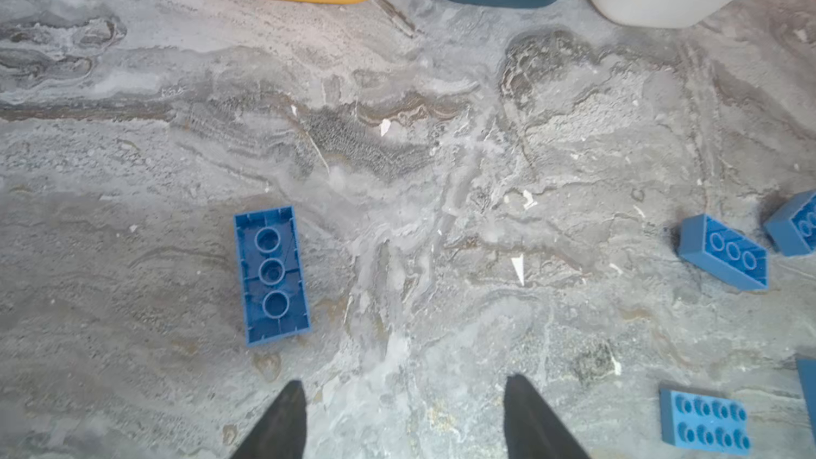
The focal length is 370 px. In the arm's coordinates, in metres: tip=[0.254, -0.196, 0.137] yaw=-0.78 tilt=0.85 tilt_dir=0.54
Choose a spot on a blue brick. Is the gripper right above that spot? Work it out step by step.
Blue brick: pixel (265, 230)
Spot straight below the gripper: (348, 357)
Error right in the image ≈ -0.050 m
Error up in the image ≈ 0.062 m
Image right, in the arm's axes = (cos(yaw), sin(yaw)) = (cos(-0.78), sin(-0.78)) = (0.711, -0.703)
Image up, in the arm's axes = (-sin(yaw), cos(yaw)) = (0.703, 0.711)
Move = error right · image right + error up · image up = -0.050 · (0.711, -0.703) + 0.062 · (0.703, 0.711) = (0.008, 0.079) m
Target = tip + move = (0.254, -0.196) + (0.008, 0.079) = (0.262, -0.117) m
Distance to move = √(0.008² + 0.079²) = 0.079 m
Lined up (within 0.02 m)? 0.079 ≥ 0.02, so no
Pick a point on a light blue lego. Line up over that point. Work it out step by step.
Light blue lego: pixel (804, 221)
Spot straight below the gripper: (348, 357)
Error right in the image ≈ 0.384 m
Error up in the image ≈ 0.093 m
Image right, in the arm's axes = (cos(yaw), sin(yaw)) = (cos(-0.78), sin(-0.78)) = (0.711, -0.703)
Image up, in the arm's axes = (-sin(yaw), cos(yaw)) = (0.703, 0.711)
Move = error right · image right + error up · image up = 0.384 · (0.711, -0.703) + 0.093 · (0.703, 0.711) = (0.338, -0.204) m
Target = tip + move = (0.254, -0.196) + (0.338, -0.204) = (0.592, -0.400) m
Distance to move = √(0.338² + (-0.204)²) = 0.395 m
Lined up before moving (within 0.02 m)? 0.395 ≥ 0.02, so no
